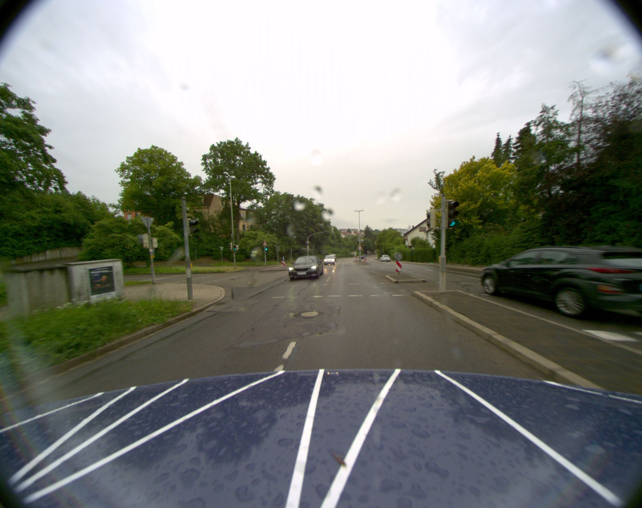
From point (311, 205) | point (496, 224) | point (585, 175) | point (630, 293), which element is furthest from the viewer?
point (311, 205)

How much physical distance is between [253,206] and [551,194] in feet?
126

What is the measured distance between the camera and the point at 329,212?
220 feet

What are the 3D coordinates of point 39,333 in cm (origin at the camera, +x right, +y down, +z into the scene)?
(-482, 130, 384)

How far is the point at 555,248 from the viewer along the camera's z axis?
14.9m

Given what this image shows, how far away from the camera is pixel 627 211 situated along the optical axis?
10.4 metres

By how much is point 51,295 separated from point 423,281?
479 inches

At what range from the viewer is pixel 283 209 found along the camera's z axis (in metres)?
56.9

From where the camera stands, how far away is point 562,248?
515 inches

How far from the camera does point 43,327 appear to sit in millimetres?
3892

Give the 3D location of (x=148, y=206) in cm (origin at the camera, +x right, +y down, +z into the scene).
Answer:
(-2736, -780, 3553)

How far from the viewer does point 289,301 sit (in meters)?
8.25

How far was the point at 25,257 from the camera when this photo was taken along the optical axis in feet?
95.0

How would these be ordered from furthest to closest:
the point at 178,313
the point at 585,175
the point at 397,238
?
the point at 397,238 > the point at 585,175 > the point at 178,313

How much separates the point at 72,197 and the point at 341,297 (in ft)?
184

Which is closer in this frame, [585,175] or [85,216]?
[585,175]

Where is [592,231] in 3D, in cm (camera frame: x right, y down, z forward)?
(1346, -126, 1124)

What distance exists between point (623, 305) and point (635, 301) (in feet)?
0.60

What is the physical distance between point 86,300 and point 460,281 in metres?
14.5

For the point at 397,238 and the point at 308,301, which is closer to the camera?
the point at 308,301

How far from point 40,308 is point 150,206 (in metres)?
39.1

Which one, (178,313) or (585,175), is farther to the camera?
(585,175)

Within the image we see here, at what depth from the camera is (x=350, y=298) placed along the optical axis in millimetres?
8148
